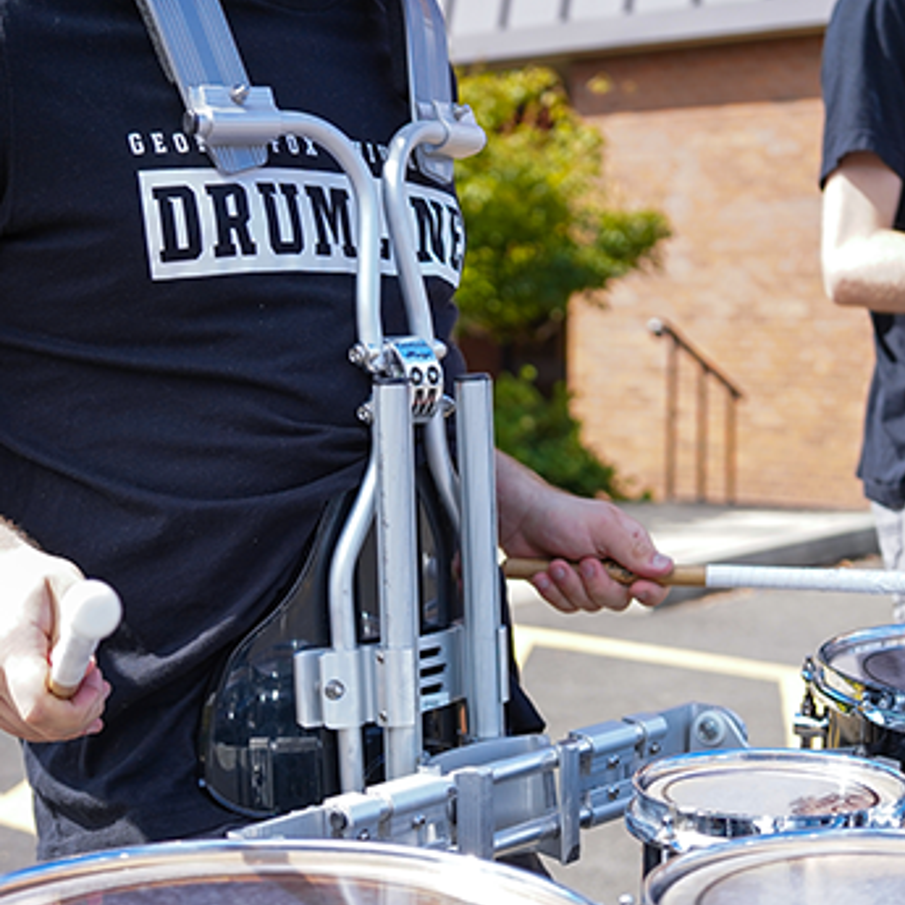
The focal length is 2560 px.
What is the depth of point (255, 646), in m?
1.51
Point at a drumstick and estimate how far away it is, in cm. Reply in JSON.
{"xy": [793, 581], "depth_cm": 166.6}
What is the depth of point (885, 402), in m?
2.37
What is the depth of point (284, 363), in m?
1.52
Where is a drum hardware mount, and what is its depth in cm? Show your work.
Location: (512, 788)
Edges: (234, 835), (743, 735)
Apparent size = √((743 − 234)² + (835 − 735)²) = 519 px
Real size ≈ 30.8 cm
Distance = focal length × real size / apparent size = 2560 × 30.8 / 519 = 151.9 cm
